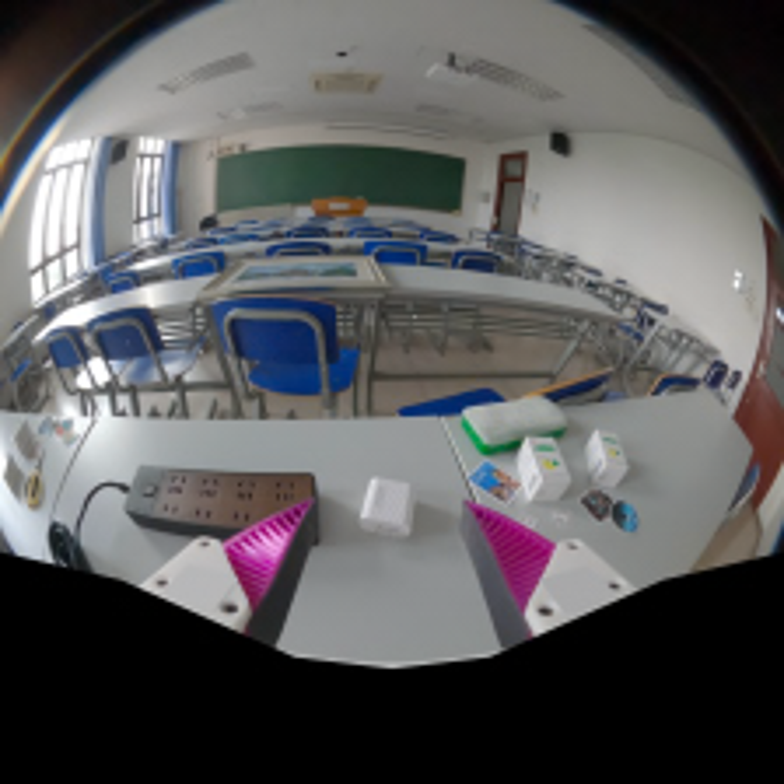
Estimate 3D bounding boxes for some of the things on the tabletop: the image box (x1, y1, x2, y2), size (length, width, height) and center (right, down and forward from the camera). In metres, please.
1. small white box: [360, 476, 413, 536]; [0.049, 0.048, 0.029]; [-0.003, 0.117, 0.292] m
2. small white box: [518, 438, 570, 500]; [0.070, 0.043, 0.047]; [0.179, 0.097, 0.333] m

